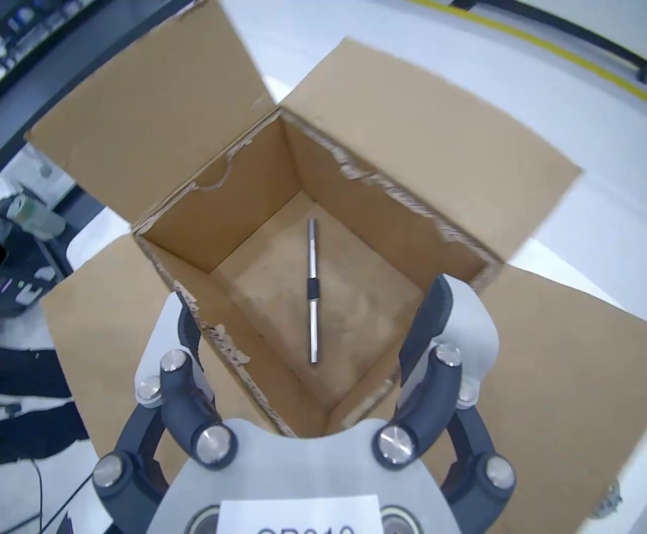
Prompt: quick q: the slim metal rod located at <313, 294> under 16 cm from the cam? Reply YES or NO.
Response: NO

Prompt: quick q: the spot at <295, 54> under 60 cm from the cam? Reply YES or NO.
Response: NO

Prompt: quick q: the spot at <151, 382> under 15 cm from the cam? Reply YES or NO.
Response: YES

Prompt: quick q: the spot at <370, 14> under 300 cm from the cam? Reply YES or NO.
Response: YES

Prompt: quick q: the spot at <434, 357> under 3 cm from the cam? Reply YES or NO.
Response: NO

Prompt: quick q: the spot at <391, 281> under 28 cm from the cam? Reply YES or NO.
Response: NO

